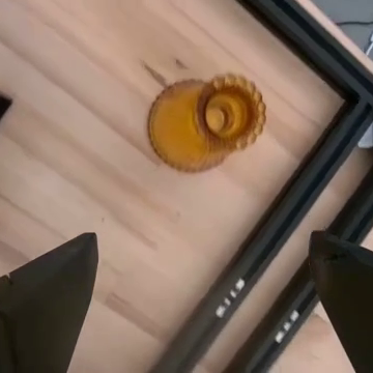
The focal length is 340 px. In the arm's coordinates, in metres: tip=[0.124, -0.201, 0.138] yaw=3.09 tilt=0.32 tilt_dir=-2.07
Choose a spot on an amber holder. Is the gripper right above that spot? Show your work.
Amber holder: pixel (206, 122)
Going straight down, the gripper lands at: (160, 197)
Gap right in the picture ≈ 0.016 m
Gap up in the picture ≈ 0.048 m
Picture right, in the arm's axes = (cos(yaw), sin(yaw)) = (cos(3.09), sin(3.09)) = (-0.999, 0.052)
Picture up, in the arm's axes = (-sin(yaw), cos(yaw)) = (-0.052, -0.999)
Move = gap right · picture right + gap up · picture up = 0.016 · (-0.999, 0.052) + 0.048 · (-0.052, -0.999) = (-0.018, -0.047) m
Goal = tip + move = (0.124, -0.201) + (-0.018, -0.047) = (0.106, -0.248) m
Distance to move = √((-0.018)² + (-0.047)²) = 0.050 m
Lined up (within 0.02 m)? 0.050 ≥ 0.02, so no
